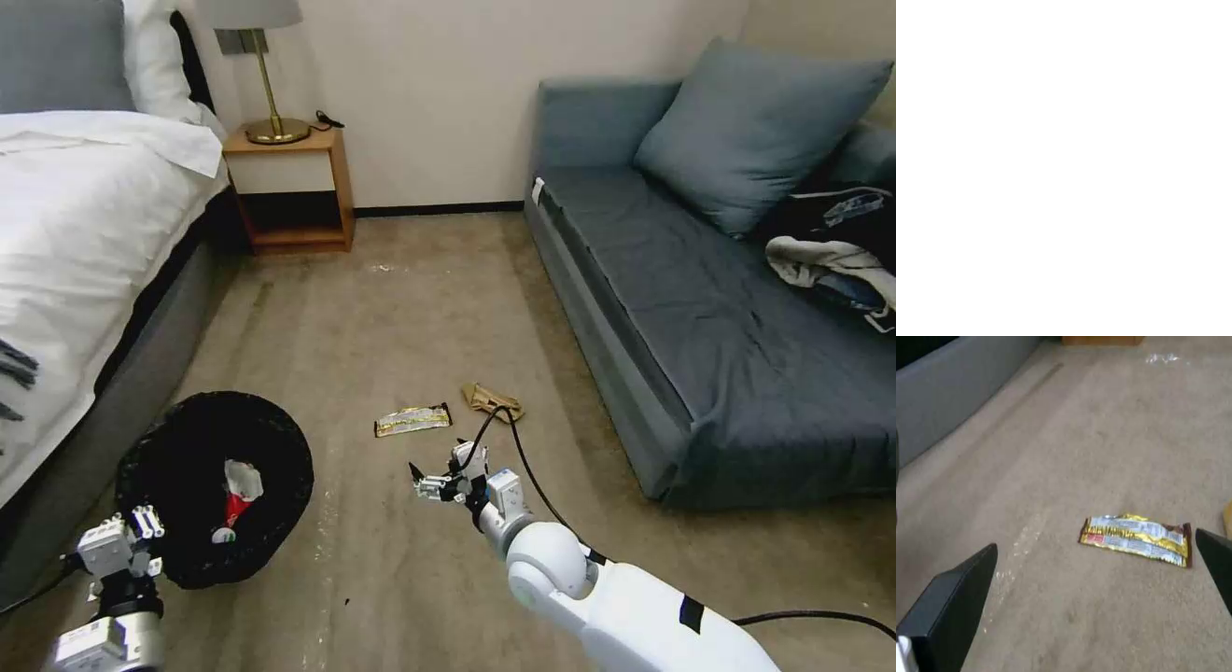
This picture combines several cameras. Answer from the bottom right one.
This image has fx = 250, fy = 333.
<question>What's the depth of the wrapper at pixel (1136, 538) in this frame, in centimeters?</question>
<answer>46 centimeters</answer>
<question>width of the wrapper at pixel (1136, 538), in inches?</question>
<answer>3 inches</answer>
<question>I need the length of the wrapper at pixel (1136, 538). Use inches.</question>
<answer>8 inches</answer>
